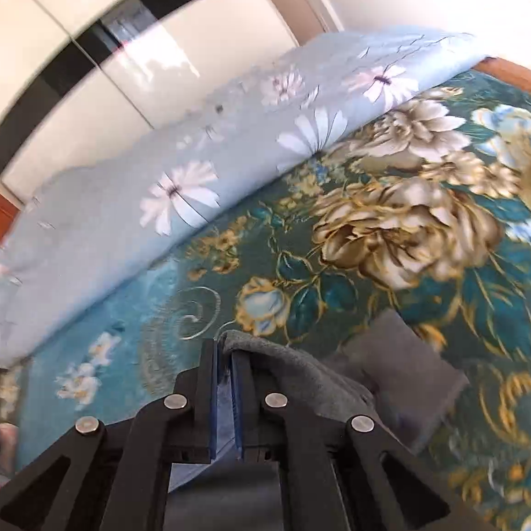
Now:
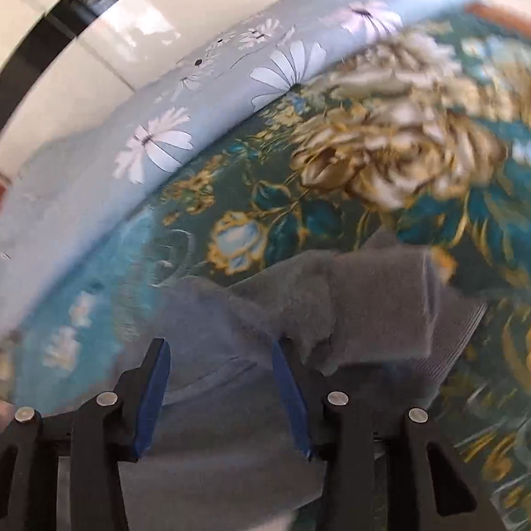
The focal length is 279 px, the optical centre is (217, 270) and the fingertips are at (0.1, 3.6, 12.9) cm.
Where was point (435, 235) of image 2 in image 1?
[432, 313]
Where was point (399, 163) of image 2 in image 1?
[407, 245]
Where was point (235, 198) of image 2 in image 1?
[260, 264]
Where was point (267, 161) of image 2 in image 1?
[290, 231]
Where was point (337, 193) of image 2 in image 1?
[353, 271]
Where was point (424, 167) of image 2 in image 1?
[428, 250]
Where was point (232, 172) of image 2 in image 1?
[257, 237]
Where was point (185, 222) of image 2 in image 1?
[211, 281]
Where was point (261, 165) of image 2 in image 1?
[284, 234]
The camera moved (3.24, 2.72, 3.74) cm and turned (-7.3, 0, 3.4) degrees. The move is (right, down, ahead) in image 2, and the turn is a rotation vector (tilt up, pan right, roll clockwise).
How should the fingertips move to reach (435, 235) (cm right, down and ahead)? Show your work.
In image 1: (432, 313)
Lens distortion: too large to triangulate
Estimated depth: about 15.4 cm
Right of the camera: about 15.5 cm
Down from the camera: about -2.5 cm
Offset = (right, down, depth) - fingertips = (15.5, -2.5, 15.4) - (0.1, 3.6, 12.9) = (15.4, -6.1, 2.5) cm
Between the fingers? no
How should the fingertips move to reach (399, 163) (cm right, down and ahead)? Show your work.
In image 1: (407, 245)
Lens distortion: too large to triangulate
Estimated depth: about 19.5 cm
Right of the camera: about 16.0 cm
Down from the camera: about -9.4 cm
Offset = (right, down, depth) - fingertips = (16.0, -9.4, 19.5) - (0.1, 3.6, 12.9) = (15.9, -13.0, 6.6) cm
Between the fingers? no
